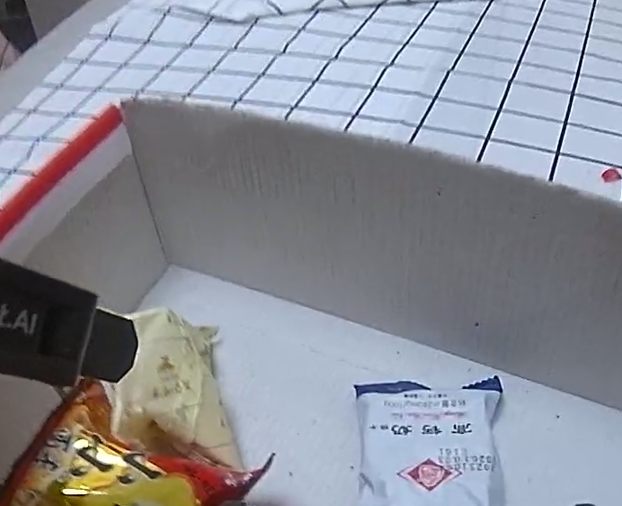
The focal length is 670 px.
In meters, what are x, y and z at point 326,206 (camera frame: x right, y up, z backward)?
(0.006, 0.020, -0.289)

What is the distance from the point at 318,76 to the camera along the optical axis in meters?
0.513

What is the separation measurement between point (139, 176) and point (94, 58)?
1.052ft

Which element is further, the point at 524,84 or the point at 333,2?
the point at 333,2

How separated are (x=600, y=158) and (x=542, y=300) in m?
0.194

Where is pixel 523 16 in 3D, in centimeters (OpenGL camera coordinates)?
(18.3, 22.0, -56.2)

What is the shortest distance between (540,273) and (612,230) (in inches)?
1.51

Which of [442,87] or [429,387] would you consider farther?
[442,87]

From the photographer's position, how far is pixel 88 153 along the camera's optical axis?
29.5 cm

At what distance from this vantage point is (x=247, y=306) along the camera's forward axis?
13.66 inches

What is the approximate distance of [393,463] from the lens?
25.4 centimetres

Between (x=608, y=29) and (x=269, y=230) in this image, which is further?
(x=608, y=29)

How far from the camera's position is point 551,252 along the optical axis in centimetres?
24.3

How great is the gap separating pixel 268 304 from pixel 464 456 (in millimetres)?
137

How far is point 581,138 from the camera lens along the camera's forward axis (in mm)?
424

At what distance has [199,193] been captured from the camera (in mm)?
323

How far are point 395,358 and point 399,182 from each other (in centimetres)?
9.3

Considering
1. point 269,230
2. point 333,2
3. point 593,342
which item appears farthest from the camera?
point 333,2

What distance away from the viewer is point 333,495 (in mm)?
267

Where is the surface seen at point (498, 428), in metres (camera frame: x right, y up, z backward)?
(0.082, -0.076, -0.278)

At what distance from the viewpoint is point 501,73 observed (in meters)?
0.493

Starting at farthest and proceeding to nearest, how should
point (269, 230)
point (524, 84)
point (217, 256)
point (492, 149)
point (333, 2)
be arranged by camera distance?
point (333, 2), point (524, 84), point (492, 149), point (217, 256), point (269, 230)

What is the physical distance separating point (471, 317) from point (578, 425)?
69 mm
